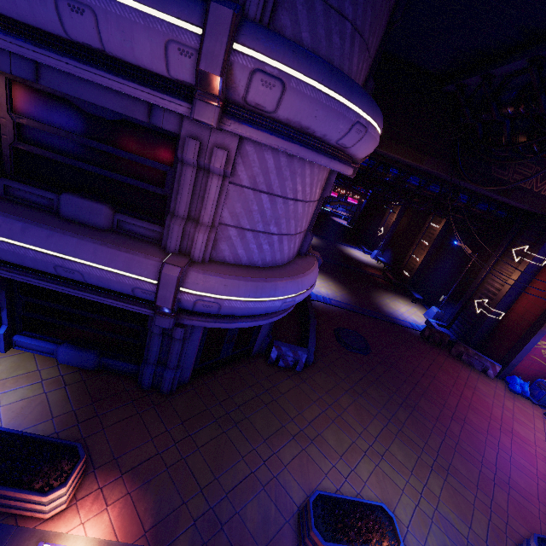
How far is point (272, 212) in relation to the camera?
698 cm

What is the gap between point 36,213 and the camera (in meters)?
6.22

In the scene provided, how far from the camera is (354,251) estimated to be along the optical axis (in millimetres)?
33375

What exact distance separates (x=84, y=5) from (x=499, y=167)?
1682 cm

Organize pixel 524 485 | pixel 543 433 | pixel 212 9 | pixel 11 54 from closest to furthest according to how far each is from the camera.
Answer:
pixel 212 9
pixel 11 54
pixel 524 485
pixel 543 433

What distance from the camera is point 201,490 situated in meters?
6.60

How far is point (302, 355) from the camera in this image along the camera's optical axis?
11.2m

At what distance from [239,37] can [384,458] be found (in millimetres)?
11723

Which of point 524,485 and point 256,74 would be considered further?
point 524,485

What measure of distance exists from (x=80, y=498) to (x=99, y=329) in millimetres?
4088

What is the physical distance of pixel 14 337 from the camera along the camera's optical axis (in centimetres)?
810

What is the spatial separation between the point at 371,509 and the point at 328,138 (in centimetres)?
891

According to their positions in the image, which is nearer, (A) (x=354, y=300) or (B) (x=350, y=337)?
(B) (x=350, y=337)

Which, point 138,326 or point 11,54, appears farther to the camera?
point 138,326

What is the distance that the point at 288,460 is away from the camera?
7.93 m

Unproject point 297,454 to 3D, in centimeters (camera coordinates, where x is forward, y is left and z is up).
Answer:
(817, -73, -543)

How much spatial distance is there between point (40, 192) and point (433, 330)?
2023 centimetres

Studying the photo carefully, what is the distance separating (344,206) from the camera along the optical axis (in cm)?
6469

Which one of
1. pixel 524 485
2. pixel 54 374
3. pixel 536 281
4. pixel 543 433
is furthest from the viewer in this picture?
pixel 536 281

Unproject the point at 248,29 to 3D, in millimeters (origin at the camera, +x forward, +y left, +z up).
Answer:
(4414, 393, 3938)

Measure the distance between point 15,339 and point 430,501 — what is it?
13.3 meters

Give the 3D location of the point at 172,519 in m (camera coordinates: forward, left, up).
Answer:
(5.96, 2.19, -5.37)

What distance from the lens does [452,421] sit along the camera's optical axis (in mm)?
11680
